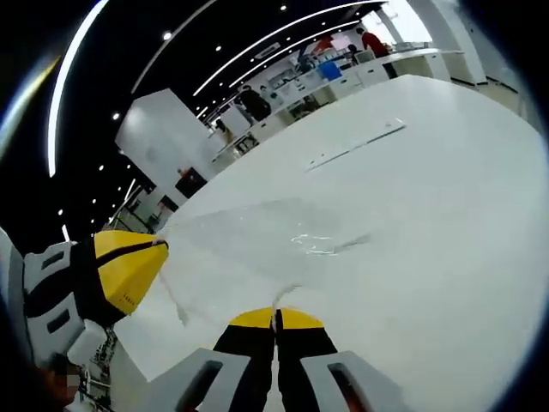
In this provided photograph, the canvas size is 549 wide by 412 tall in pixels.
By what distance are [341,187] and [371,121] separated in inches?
11.66

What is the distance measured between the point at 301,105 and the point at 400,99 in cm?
393.2

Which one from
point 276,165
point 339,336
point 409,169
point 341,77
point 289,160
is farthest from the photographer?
point 341,77

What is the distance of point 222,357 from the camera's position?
0.160 feet

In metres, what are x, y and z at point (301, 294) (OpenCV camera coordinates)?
(0.036, 0.103, 0.232)

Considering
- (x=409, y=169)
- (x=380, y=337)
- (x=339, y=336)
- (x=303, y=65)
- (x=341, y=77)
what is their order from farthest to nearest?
(x=303, y=65), (x=341, y=77), (x=409, y=169), (x=339, y=336), (x=380, y=337)

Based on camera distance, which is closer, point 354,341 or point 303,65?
point 354,341

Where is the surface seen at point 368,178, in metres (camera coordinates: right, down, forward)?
(0.172, -0.077, 0.296)

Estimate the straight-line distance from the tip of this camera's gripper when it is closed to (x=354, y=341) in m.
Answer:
0.11

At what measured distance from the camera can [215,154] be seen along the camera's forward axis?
2435mm

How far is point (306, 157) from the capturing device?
510 millimetres

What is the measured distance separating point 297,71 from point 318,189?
6413 millimetres

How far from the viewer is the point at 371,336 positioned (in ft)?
0.46

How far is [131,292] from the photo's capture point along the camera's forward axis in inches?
2.57

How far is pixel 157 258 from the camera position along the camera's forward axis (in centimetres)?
8.3

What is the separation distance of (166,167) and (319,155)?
270.3 centimetres

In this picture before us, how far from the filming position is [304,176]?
439 millimetres

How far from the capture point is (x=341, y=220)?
0.906 ft

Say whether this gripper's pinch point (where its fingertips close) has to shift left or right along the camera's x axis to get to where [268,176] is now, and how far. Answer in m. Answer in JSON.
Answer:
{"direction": "left", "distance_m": 0.032}

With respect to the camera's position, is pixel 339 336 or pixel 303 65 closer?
pixel 339 336

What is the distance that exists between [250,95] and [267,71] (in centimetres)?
415.7

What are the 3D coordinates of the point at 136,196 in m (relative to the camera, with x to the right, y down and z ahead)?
(-4.311, -0.709, 4.387)

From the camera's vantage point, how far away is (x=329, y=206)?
31.4 centimetres

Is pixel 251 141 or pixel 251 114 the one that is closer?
pixel 251 114

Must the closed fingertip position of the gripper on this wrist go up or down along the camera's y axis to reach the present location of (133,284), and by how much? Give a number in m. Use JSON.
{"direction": "up", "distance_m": 0.023}

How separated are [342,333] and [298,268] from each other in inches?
4.92

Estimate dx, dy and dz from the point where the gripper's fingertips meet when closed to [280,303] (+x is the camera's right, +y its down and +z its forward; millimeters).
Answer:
(-4, 66, 115)
